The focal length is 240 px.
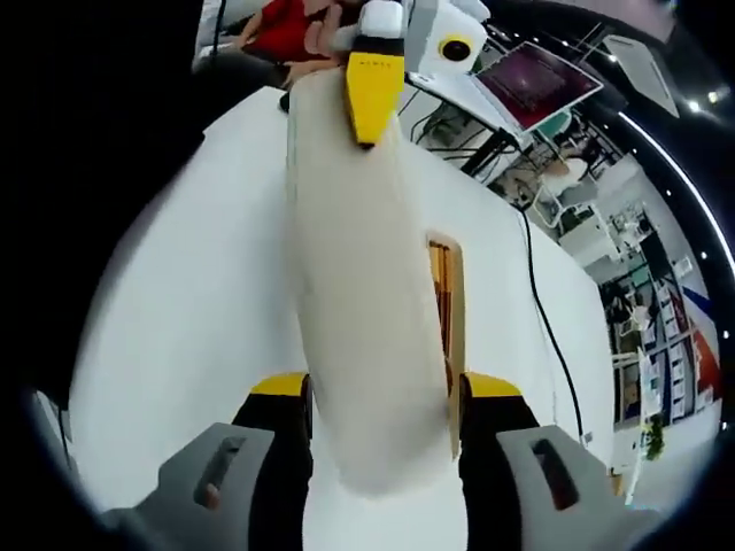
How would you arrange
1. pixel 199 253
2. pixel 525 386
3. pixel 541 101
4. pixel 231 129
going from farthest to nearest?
pixel 541 101
pixel 525 386
pixel 231 129
pixel 199 253

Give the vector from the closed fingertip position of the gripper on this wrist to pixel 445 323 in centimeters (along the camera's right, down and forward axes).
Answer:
(5.4, -0.2, 10.7)

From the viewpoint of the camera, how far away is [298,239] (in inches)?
3.78

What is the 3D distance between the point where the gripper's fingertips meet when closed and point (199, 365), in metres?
0.14

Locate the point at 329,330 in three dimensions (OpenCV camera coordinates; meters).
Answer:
(-0.020, 0.024, 0.092)

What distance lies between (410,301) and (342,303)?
2.7 cm

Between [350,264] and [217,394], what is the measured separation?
141 mm

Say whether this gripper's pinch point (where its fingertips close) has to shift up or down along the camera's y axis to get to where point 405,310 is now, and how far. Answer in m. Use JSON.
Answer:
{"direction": "up", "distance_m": 0.039}

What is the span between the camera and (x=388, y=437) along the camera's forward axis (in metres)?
0.08

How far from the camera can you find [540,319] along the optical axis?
13.56 inches

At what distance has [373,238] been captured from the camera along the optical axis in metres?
0.09

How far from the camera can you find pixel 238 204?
19.7 cm

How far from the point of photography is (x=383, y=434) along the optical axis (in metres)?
0.08

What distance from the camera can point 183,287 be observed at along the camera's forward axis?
0.474 feet

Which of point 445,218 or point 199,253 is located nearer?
point 199,253

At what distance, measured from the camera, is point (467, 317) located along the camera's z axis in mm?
265

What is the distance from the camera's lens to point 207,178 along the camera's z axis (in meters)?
0.19

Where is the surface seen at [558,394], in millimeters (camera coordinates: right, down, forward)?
(310, 217, 295)

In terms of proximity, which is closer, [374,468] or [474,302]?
[374,468]

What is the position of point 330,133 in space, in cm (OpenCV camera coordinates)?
(-2.2, -6.1, 9.5)

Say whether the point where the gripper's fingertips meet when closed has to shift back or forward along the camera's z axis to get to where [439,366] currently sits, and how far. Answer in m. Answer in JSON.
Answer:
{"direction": "back", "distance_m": 0.032}

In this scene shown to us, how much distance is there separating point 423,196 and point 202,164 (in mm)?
287

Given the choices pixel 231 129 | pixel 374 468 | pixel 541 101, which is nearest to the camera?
pixel 374 468

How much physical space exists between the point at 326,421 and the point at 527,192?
2345 millimetres

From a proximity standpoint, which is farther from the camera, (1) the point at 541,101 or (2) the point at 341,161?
(1) the point at 541,101

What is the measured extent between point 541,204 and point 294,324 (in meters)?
2.36

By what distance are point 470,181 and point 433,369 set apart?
42.5 centimetres
